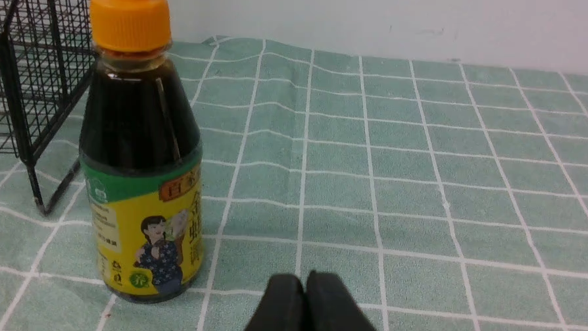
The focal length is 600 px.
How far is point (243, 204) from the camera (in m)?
0.386
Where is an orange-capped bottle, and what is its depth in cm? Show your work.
Position in the image: (138, 133)
Endpoints: (84, 112), (192, 112)
Size in pixels = 192 - 84 = 108 px
Actual size ≈ 4.7 cm
Distance = focal length · actual size / size in pixels = 600 · 4.7 / 108 = 26.1 cm
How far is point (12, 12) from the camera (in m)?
0.300
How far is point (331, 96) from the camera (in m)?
0.517
